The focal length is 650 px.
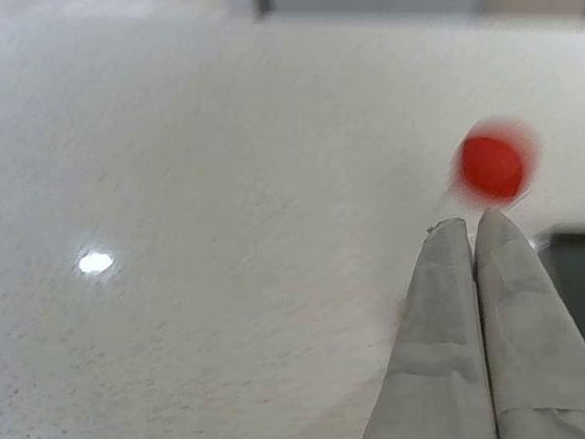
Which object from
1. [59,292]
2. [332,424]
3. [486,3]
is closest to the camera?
[332,424]

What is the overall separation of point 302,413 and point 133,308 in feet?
0.492

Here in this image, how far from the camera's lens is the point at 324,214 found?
0.532 m

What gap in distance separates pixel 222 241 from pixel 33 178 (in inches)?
7.05

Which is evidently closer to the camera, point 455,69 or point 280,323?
point 280,323

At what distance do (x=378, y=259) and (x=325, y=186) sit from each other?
0.092 metres

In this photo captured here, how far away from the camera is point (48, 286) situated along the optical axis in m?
0.503

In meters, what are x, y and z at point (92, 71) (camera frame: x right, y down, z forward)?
(-0.190, -0.143, 0.690)

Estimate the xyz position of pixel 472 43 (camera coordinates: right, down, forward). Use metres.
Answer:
(0.195, -0.189, 0.681)

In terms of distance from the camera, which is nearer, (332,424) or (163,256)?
(332,424)

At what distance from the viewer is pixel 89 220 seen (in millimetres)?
547

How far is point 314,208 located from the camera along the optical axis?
536 millimetres

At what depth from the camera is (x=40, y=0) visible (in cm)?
258.3

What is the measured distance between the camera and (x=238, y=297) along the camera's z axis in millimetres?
481

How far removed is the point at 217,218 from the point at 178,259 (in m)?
0.049

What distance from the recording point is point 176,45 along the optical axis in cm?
71.4

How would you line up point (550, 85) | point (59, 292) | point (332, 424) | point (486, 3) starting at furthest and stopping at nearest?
point (486, 3) → point (550, 85) → point (59, 292) → point (332, 424)

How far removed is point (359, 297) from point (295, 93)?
254 mm

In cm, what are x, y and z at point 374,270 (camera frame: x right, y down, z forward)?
(6.4, 3.9, 48.6)

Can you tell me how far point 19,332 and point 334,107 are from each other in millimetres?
329

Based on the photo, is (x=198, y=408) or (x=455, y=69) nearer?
(x=198, y=408)

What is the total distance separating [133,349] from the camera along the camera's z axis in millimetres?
458

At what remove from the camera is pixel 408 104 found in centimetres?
61.9
